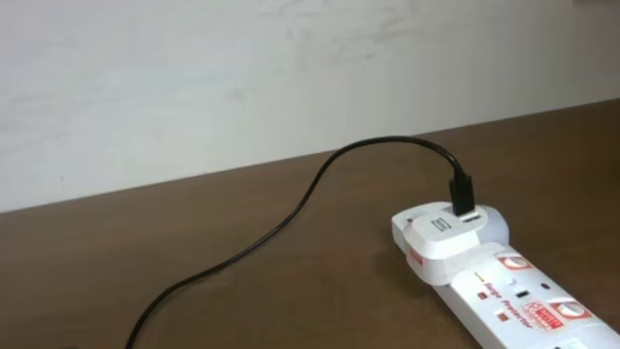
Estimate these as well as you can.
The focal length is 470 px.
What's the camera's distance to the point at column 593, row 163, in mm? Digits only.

476

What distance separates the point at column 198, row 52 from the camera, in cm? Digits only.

57.1

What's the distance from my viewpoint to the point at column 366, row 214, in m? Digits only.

0.472

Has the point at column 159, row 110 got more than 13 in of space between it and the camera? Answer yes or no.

Yes

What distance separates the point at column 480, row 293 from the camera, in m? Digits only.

0.307

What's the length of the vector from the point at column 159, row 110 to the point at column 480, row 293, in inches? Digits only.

17.8

